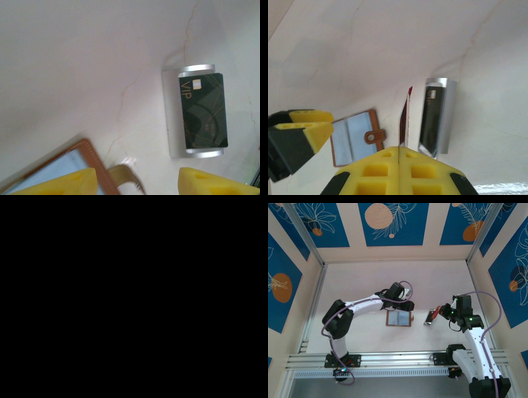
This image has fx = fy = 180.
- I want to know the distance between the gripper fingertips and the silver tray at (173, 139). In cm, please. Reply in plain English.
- I'd put it at 13.5cm.
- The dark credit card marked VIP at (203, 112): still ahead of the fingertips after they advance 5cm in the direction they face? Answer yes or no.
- Yes
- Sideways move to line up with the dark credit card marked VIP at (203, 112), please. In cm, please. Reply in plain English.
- 7.6cm to the right to line up with the dark credit card marked VIP at (203, 112).
